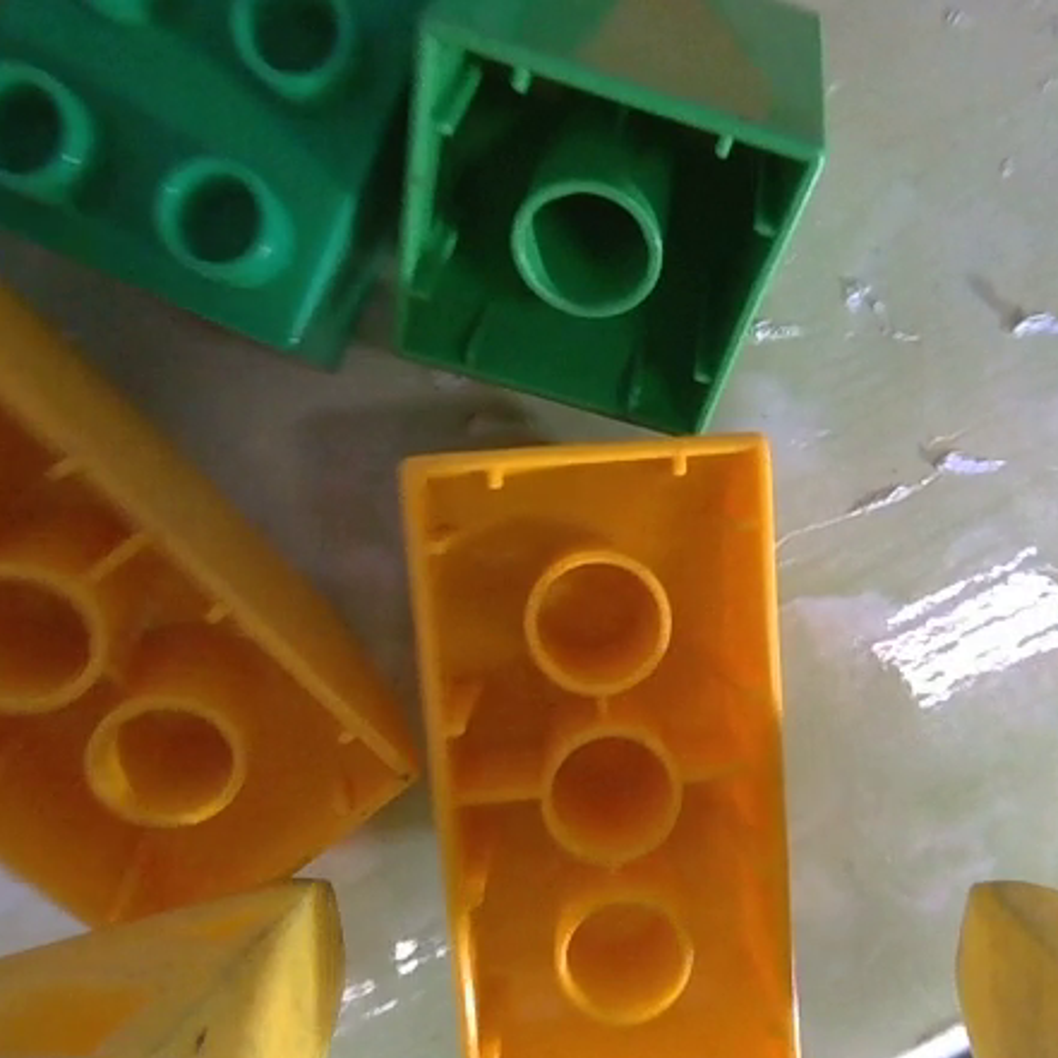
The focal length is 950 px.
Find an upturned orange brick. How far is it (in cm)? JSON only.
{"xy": [603, 783], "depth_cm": 9.1}
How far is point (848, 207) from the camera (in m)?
0.103
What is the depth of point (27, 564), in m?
0.075
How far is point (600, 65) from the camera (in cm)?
7.1
